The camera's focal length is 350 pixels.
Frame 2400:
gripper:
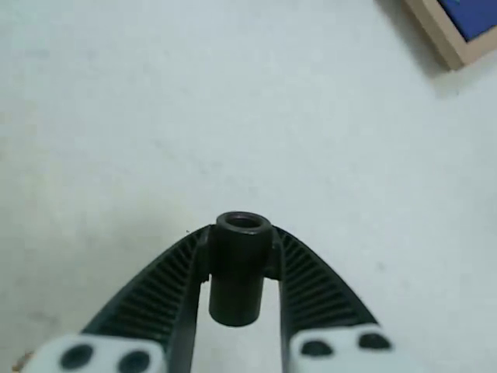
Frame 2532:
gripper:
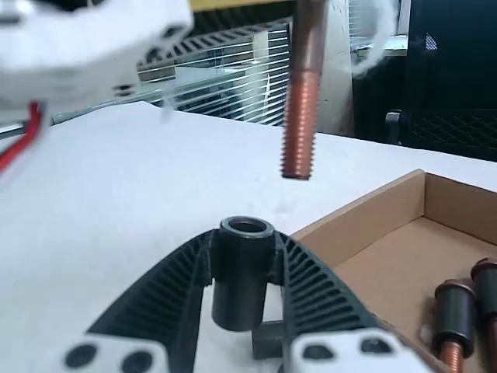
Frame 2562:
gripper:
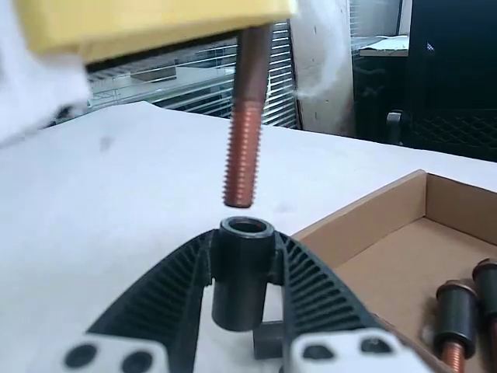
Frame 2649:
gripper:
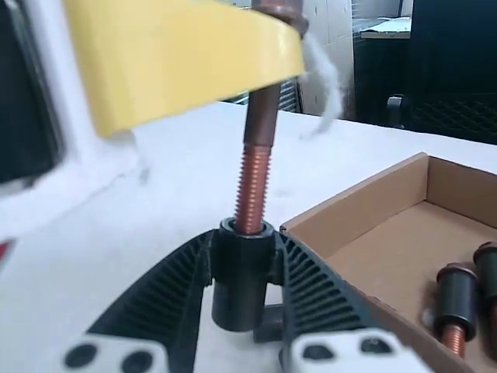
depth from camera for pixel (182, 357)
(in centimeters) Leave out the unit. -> 8.2
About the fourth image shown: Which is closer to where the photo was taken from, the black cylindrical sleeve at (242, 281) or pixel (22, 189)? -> pixel (22, 189)
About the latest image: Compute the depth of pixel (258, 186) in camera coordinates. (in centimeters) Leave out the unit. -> 11.6
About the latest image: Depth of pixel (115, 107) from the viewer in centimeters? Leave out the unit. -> 6.0
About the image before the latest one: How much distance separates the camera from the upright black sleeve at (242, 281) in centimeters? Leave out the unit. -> 12.1
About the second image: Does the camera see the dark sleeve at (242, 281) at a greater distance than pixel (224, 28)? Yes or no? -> yes
